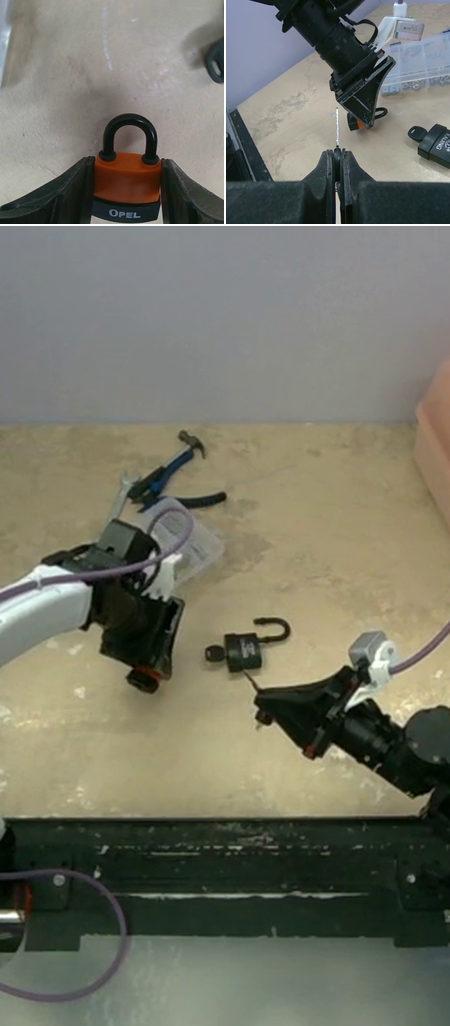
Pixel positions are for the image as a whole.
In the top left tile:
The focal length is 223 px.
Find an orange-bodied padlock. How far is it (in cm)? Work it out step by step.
Position in the image: (127, 178)
Edges: (125, 222), (131, 113)
Size in the image = √((131 − 125)² + (222 − 113)²) = 109 px
True size ≈ 6.8 cm
Depth = focal length × true size ÷ size in the image = 223 × 6.8 ÷ 109 = 13.9 cm
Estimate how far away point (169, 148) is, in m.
0.182
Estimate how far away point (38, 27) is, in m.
0.118
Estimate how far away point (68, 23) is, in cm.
12.1
